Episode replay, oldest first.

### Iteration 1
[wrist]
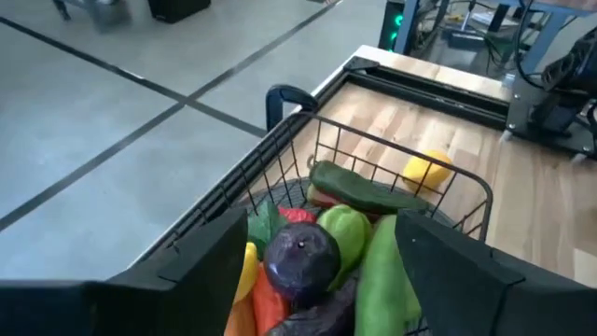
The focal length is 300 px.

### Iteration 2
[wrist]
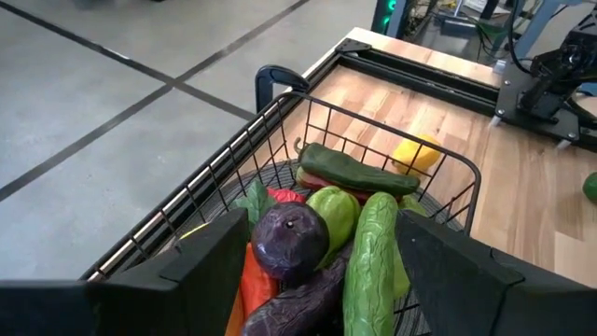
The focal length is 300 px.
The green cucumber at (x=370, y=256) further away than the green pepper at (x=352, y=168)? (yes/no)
no
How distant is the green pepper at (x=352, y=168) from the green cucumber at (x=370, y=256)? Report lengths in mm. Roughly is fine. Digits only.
109
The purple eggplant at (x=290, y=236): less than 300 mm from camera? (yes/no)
yes
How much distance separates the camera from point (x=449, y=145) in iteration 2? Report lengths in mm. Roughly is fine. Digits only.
482
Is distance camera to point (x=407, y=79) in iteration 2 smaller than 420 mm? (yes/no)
no
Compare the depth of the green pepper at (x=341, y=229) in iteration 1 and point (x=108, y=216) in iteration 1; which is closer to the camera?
green pepper at (x=341, y=229) in iteration 1
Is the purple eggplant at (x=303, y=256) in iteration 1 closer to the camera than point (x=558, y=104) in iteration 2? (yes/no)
yes
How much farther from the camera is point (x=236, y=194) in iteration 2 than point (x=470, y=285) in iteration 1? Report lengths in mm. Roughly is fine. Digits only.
323
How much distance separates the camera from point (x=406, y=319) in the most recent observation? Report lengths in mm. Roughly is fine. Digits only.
283
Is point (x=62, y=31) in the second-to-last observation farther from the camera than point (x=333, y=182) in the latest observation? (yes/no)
yes
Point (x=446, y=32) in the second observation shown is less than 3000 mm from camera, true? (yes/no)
yes
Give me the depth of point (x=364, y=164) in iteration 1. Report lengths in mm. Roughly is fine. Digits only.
464
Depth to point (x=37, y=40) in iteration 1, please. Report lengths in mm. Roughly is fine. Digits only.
2648
